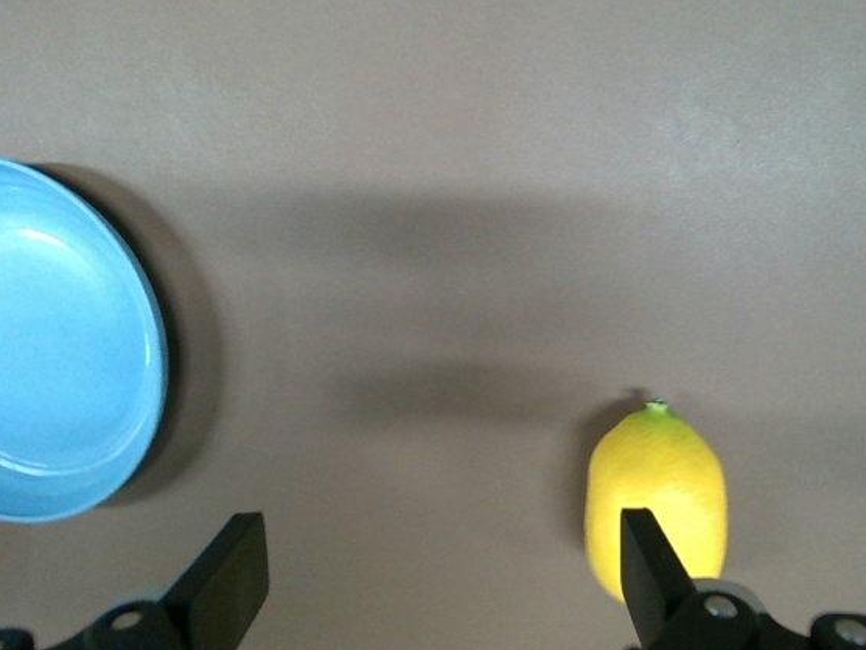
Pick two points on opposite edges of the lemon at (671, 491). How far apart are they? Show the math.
True size ≈ 6.0 cm
Edges: (585, 512), (724, 479)
Apparent size = √((724 - 585)² + (512 - 479)²) = 143 px
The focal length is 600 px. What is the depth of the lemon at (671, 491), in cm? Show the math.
Depth = focal length × true size / apparent size = 600 × 6.0 / 143 = 25.2 cm
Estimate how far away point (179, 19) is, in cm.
29.2
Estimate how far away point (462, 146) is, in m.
0.280
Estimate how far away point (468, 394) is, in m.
0.300
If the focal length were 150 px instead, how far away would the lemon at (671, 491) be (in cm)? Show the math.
Depth = focal length × true size / apparent size = 150 × 6.0 / 143 = 6.3 cm
